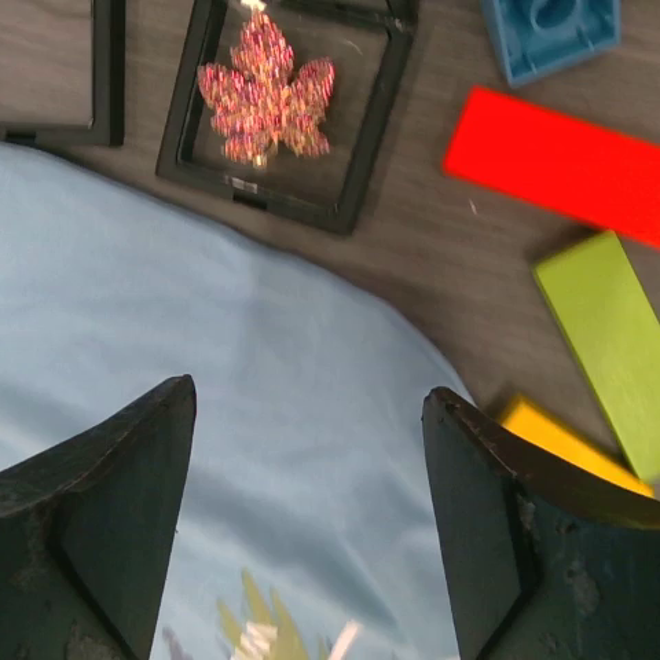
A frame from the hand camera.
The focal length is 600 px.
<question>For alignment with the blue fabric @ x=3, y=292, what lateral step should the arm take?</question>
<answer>left 11.8 cm</answer>
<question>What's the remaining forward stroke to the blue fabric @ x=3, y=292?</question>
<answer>~7.5 cm</answer>
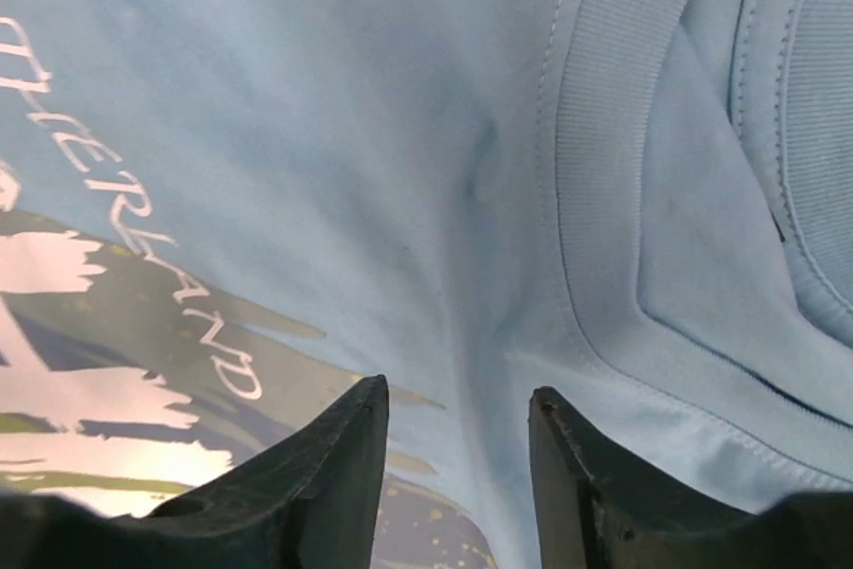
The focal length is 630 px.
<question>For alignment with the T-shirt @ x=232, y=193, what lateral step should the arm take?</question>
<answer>left 5.8 cm</answer>
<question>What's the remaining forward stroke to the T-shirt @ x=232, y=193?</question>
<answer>~4.7 cm</answer>
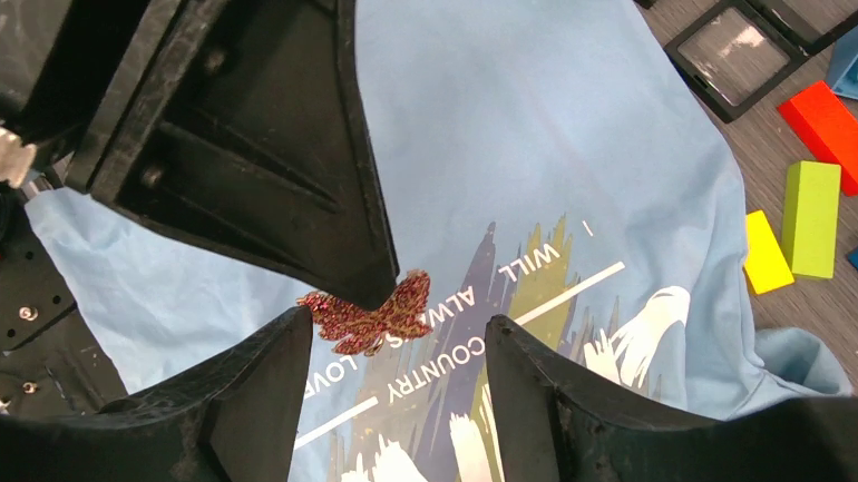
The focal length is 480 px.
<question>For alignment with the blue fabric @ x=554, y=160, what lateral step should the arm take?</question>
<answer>right 10.6 cm</answer>
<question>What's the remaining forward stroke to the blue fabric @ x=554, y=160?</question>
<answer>~18.8 cm</answer>
